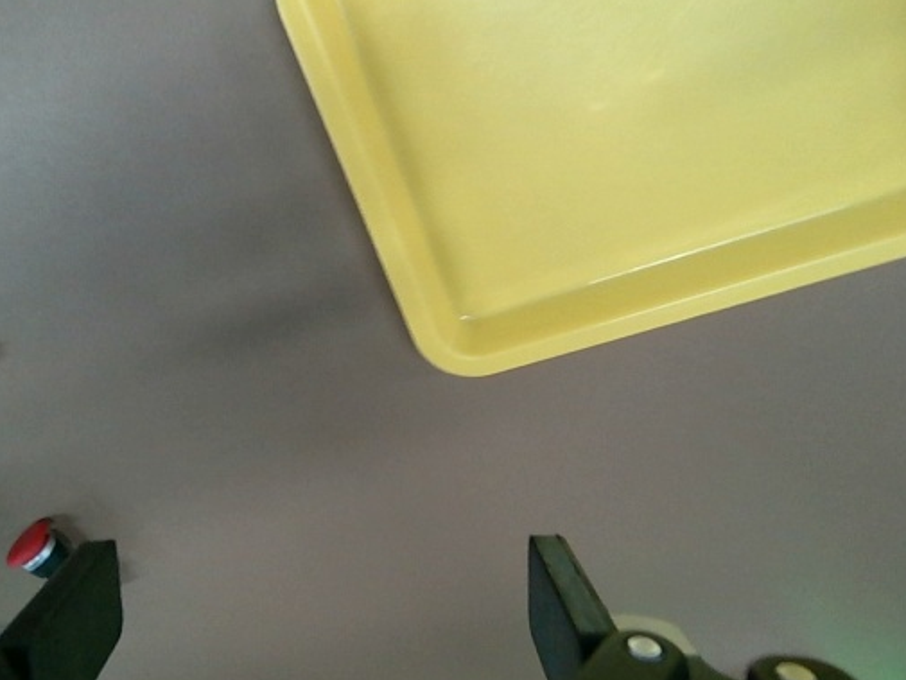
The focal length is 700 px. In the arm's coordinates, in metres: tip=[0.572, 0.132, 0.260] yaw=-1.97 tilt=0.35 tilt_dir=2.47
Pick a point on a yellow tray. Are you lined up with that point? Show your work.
Yellow tray: at (627, 97)
Going straight down, the gripper lands at: (387, 212)
Offset right in the image ≈ 0.125 m
Offset up in the image ≈ 0.058 m
Image right, in the arm's axes = (cos(yaw), sin(yaw)) = (cos(-1.97), sin(-1.97)) = (-0.389, -0.921)
Image up, in the arm's axes = (-sin(yaw), cos(yaw)) = (0.921, -0.389)
Move = offset right × image right + offset up × image up = 0.125 × (-0.389, -0.921) + 0.058 × (0.921, -0.389) = (0.005, -0.138) m
Target = tip + move = (0.572, 0.132) + (0.005, -0.138) = (0.577, -0.006) m
Length of the move = √(0.005² + (-0.138)²) = 0.138 m
Lined up (within 0.02 m)? 0.138 ≥ 0.02, so no
